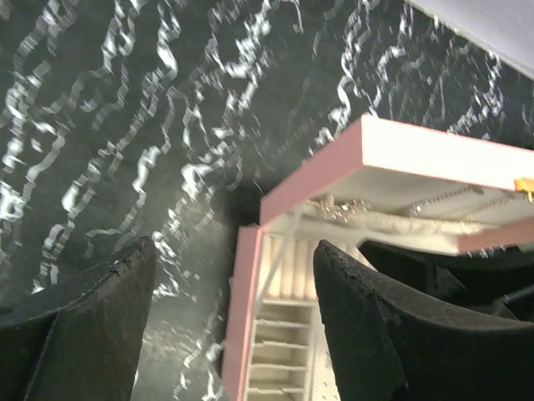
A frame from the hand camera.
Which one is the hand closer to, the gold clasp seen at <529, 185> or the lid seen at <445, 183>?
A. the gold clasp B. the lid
B

